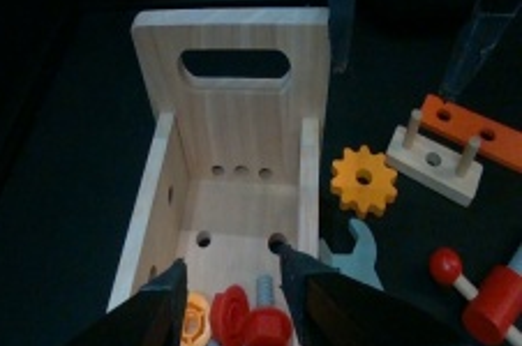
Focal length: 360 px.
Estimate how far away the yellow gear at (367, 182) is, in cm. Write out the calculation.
Real size ~ 5.1 cm
Opposite edges: (331, 182), (393, 182)
Size in pixels = 393 - 331 = 62 px
Distance from the camera = focal length * real size / size in pixels = 360 * 5.1 / 62 = 29.6 cm
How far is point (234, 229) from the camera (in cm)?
29.1
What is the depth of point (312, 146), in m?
0.244
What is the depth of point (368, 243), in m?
0.280
